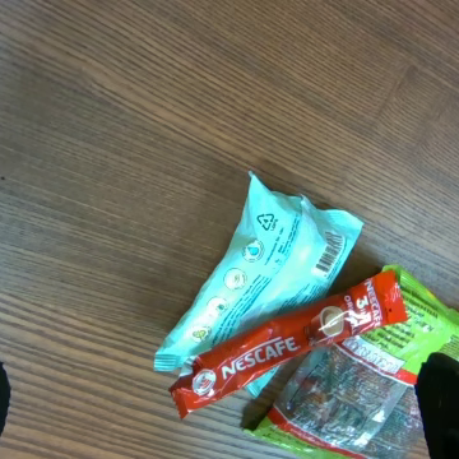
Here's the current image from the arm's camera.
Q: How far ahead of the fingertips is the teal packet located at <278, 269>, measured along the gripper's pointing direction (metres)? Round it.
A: 0.13
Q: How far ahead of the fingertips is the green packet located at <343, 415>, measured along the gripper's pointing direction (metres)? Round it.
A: 0.13
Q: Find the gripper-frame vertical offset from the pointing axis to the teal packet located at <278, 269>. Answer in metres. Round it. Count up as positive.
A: -0.05
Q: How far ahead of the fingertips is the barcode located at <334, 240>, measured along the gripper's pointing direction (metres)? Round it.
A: 0.14
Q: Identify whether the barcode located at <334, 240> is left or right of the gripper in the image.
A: right
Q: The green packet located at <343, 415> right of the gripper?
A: Yes
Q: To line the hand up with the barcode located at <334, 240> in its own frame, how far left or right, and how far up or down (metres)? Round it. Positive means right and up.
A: 0.07, -0.04
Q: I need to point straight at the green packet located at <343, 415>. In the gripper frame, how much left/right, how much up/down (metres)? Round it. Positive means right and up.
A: 0.09, -0.17
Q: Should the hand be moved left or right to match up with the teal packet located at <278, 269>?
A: right
